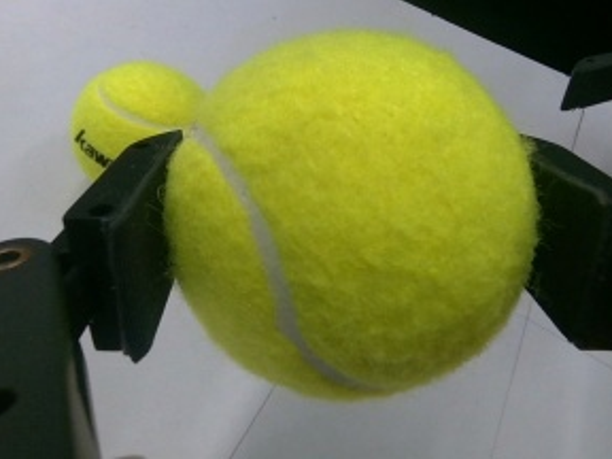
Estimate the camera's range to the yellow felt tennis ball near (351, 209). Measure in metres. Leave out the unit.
0.072
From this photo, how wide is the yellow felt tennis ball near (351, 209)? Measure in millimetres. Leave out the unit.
68
